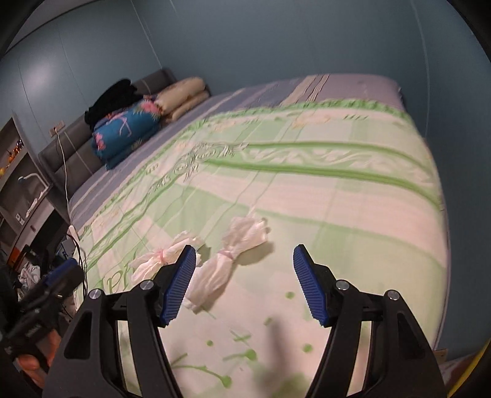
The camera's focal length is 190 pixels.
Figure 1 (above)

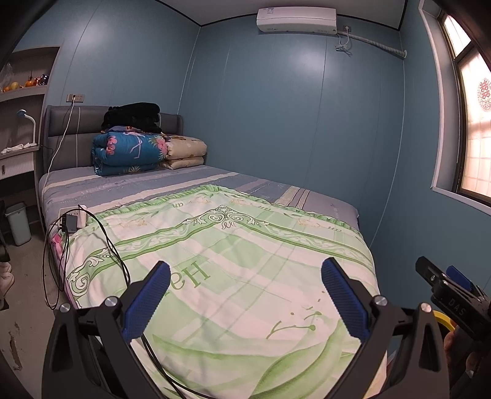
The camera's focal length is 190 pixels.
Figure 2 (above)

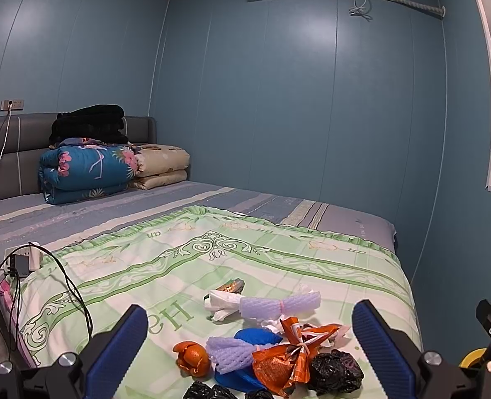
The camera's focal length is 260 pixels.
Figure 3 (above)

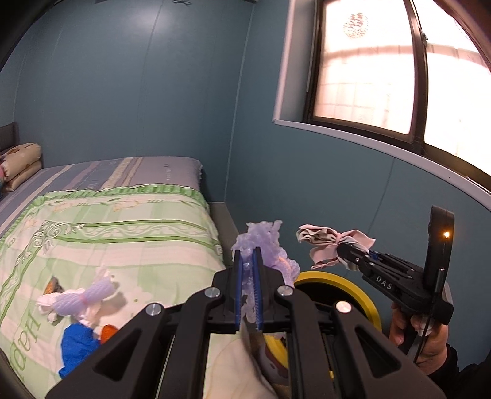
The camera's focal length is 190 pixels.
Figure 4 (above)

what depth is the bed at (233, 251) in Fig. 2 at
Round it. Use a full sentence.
The camera sees the bed at (233, 251) in Fig. 2 at a depth of 54 cm.
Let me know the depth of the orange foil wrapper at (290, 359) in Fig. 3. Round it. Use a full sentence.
The camera is separated from the orange foil wrapper at (290, 359) in Fig. 3 by 29 cm.
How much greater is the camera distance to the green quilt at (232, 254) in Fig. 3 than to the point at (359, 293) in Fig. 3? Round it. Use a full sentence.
The depth gap between the point at (359, 293) in Fig. 3 and the farther green quilt at (232, 254) in Fig. 3 is 22 cm.
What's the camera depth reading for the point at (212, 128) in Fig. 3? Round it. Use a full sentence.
Seen from the camera, the point at (212, 128) in Fig. 3 lies at a depth of 219 cm.
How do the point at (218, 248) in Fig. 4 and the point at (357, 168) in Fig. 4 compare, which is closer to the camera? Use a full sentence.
The point at (218, 248) in Fig. 4 and the point at (357, 168) in Fig. 4 differ in depth, and the closer of them is the point at (357, 168) in Fig. 4.
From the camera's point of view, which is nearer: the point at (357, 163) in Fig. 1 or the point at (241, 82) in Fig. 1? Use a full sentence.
From the camera's viewpoint, the closer of the point at (357, 163) in Fig. 1 and the point at (241, 82) in Fig. 1 is the point at (357, 163) in Fig. 1.
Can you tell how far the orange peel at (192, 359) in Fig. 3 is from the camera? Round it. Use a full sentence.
Looking through the camera, the orange peel at (192, 359) in Fig. 3 is about 30 cm away.
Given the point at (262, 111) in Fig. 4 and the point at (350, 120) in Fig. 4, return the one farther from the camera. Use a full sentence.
Comparing the point at (350, 120) in Fig. 4 and the point at (262, 111) in Fig. 4, the more distant object is the point at (262, 111) in Fig. 4.
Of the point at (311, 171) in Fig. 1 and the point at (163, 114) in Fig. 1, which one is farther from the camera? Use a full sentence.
Comparing the point at (311, 171) in Fig. 1 and the point at (163, 114) in Fig. 1, the more distant object is the point at (163, 114) in Fig. 1.
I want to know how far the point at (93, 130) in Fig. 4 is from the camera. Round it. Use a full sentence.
Relative to the camera, the point at (93, 130) in Fig. 4 sits at a depth of 117 cm.
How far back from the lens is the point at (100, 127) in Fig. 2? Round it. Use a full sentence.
The camera depth at the point at (100, 127) in Fig. 2 is 128 cm.
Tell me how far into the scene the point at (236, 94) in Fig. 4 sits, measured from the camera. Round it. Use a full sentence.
In camera coordinates, the point at (236, 94) in Fig. 4 has a depth of 145 cm.
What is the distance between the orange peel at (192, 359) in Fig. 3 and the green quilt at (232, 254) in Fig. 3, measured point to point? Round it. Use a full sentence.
The 3D distance between the orange peel at (192, 359) in Fig. 3 and the green quilt at (232, 254) in Fig. 3 comes to 46 cm.
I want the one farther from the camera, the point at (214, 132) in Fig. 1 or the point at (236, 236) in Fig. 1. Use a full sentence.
As for the point at (214, 132) in Fig. 1 and the point at (236, 236) in Fig. 1, the farther away is the point at (214, 132) in Fig. 1.
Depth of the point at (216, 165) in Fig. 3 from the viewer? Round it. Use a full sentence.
From the lens, the point at (216, 165) in Fig. 3 is about 222 cm away.
